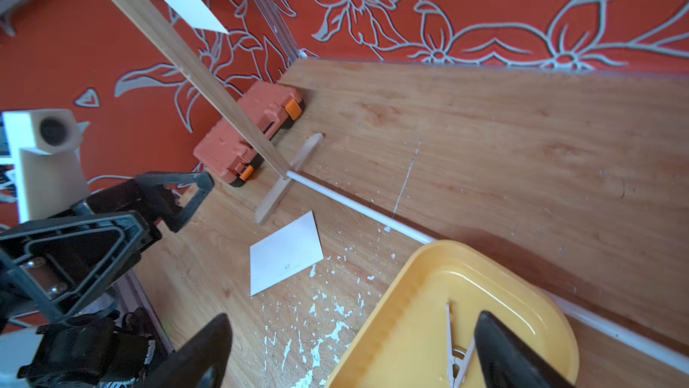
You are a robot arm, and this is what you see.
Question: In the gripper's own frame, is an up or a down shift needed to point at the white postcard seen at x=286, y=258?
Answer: down

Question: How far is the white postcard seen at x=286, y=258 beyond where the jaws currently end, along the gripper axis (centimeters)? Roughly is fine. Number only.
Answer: 28

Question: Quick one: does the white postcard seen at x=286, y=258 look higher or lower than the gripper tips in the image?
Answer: higher

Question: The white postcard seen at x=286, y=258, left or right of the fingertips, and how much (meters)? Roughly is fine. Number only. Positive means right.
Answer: -0.12

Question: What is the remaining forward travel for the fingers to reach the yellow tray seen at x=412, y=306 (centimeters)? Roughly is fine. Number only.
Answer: 17

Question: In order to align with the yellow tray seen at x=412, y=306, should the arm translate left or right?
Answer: right

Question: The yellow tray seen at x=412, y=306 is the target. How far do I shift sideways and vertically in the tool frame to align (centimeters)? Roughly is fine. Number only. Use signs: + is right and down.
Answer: 7, 20

